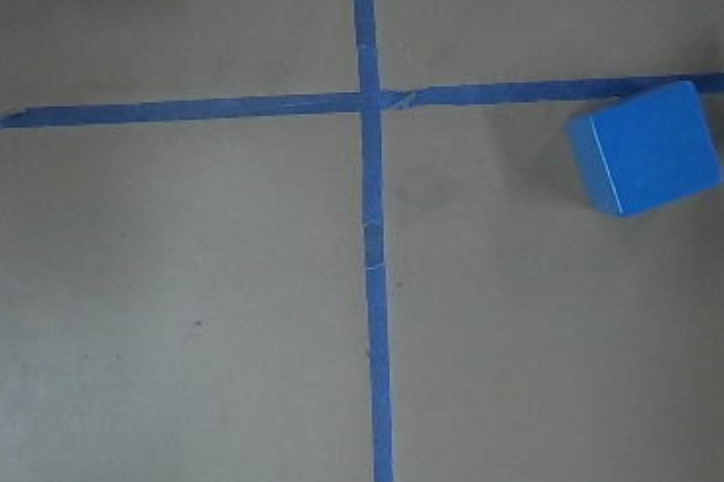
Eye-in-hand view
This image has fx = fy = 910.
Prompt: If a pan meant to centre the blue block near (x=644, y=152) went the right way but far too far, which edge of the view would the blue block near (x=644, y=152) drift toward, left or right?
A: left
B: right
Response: A

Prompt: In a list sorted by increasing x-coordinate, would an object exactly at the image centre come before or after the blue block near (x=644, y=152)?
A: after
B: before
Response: B

